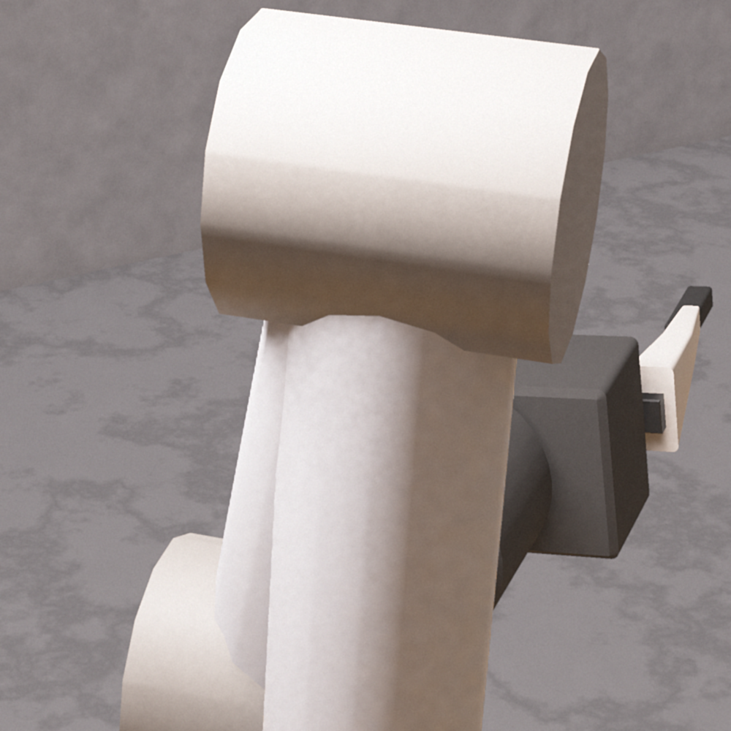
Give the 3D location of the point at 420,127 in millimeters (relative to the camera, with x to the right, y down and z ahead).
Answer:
(11, -49, 440)

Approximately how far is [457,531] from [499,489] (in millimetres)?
17

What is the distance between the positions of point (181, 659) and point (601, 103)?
17.8cm

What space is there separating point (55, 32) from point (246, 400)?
0.645m

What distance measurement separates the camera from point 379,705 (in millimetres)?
493

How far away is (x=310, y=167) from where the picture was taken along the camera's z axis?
0.442 m

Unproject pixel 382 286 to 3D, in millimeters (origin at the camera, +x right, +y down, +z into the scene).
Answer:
(4, -17, 449)

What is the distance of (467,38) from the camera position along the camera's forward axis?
18.08 inches

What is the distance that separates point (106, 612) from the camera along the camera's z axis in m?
2.571

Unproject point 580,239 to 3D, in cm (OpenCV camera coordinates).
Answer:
(4.7, -2.8, 47.4)

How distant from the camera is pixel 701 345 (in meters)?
3.282

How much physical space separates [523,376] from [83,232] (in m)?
2.784

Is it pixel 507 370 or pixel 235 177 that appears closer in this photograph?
pixel 235 177

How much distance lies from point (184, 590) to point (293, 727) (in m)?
0.060

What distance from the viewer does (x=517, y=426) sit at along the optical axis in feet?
2.133

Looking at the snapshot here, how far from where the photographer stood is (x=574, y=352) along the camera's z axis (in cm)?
67.5

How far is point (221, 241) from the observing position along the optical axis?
1.485 ft

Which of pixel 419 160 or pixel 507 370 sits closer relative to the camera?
pixel 419 160

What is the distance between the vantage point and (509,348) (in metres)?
0.457

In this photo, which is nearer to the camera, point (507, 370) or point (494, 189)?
point (494, 189)

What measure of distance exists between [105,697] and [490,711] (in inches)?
17.13
